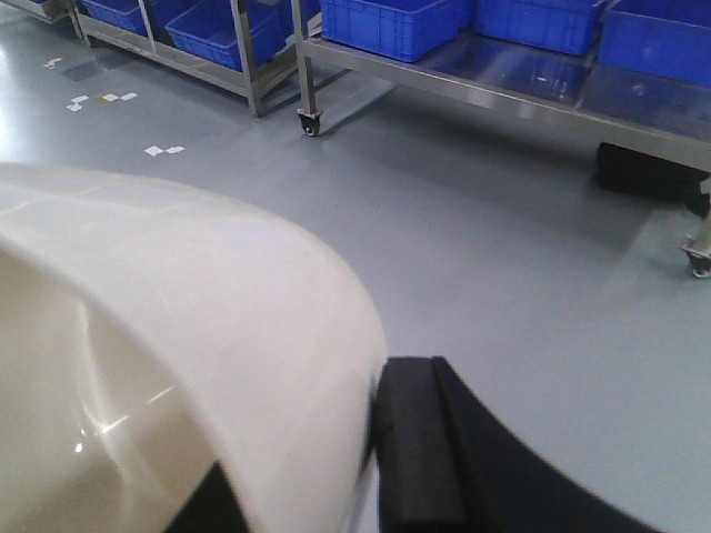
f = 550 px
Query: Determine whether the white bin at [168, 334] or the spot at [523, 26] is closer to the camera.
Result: white bin at [168, 334]
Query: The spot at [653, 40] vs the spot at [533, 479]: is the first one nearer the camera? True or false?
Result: False.
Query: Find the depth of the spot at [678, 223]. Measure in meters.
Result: 1.63
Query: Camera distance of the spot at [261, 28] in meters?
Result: 2.15
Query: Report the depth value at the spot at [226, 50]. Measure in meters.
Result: 2.11
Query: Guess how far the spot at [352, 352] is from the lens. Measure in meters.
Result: 0.11
